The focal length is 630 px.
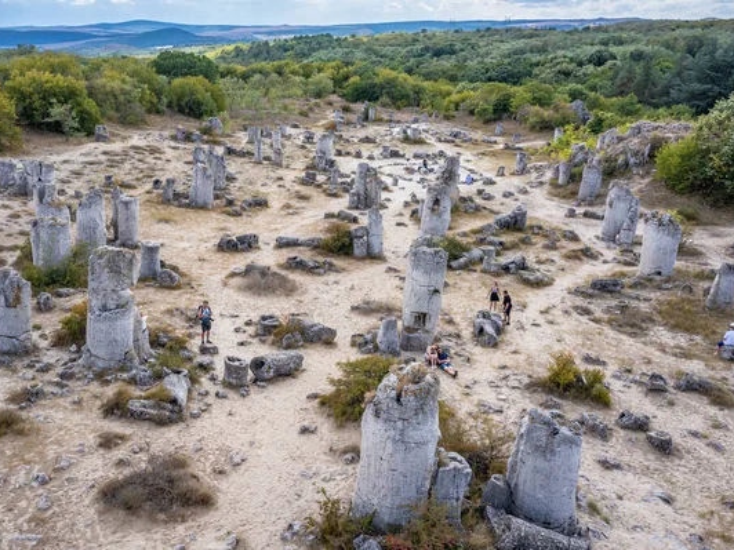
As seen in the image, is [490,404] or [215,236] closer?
[490,404]

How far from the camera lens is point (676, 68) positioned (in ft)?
168

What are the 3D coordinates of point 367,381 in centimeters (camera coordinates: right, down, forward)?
(1, 207, 1237)

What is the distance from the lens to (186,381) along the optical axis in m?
12.7

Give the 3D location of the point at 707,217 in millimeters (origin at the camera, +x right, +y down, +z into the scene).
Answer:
(14339, -2445, 27021)

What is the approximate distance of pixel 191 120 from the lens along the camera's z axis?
45.8m

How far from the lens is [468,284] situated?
1992cm

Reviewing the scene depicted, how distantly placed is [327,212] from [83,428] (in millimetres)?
16661

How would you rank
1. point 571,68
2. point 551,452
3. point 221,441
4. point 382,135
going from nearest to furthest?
point 551,452 < point 221,441 < point 382,135 < point 571,68

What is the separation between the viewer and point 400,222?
26669 mm

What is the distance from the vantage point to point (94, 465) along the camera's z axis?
401 inches

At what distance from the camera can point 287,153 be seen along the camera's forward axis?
38827mm

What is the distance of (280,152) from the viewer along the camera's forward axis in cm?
3586

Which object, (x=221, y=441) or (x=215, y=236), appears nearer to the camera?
(x=221, y=441)

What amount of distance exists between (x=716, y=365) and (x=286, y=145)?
3101cm

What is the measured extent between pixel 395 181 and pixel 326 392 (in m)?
21.8

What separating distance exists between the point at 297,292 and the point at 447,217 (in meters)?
7.51

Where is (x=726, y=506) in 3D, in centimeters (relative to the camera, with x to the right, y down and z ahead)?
(579, 374, 1033)

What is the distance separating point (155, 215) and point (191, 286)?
24.8 feet

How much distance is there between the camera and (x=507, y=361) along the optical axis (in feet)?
49.1

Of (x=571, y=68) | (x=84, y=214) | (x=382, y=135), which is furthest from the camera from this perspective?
(x=571, y=68)

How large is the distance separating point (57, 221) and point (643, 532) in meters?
15.6
